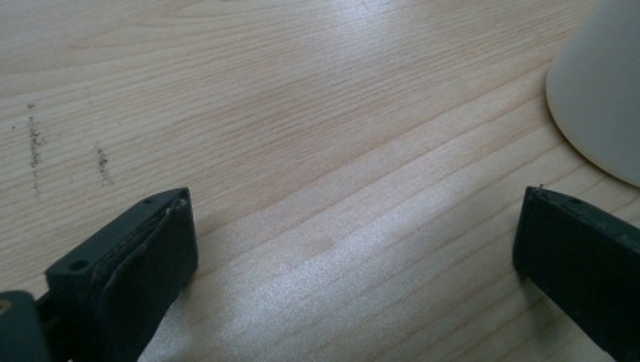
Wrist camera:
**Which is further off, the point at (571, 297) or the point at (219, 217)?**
The point at (219, 217)

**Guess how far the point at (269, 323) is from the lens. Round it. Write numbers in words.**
Nine centimetres

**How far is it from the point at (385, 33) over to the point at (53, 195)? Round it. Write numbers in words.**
Fourteen centimetres

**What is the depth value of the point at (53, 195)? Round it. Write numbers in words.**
Eleven centimetres

